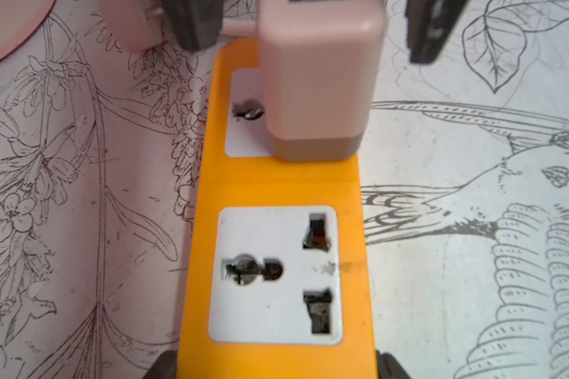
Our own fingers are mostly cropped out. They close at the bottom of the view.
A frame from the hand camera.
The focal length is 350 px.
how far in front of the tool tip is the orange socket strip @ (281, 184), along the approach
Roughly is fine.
approximately 3cm
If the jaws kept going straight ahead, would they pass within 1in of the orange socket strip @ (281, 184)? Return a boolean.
false
